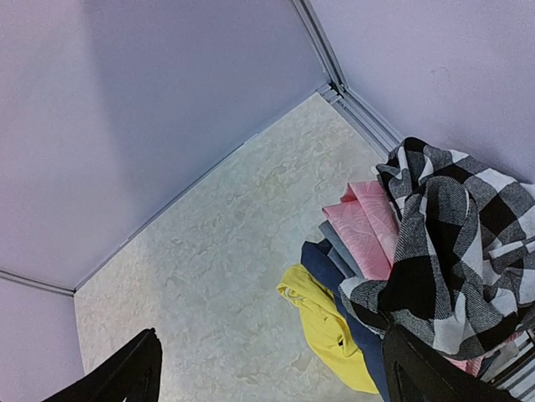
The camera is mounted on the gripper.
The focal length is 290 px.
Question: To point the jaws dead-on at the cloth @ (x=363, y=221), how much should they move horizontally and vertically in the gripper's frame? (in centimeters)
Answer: 10.8cm right / 6.7cm down

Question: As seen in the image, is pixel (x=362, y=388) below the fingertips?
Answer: yes

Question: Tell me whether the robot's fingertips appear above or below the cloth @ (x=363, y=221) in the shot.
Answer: below

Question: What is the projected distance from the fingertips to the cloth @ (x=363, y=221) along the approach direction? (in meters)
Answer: 0.211m

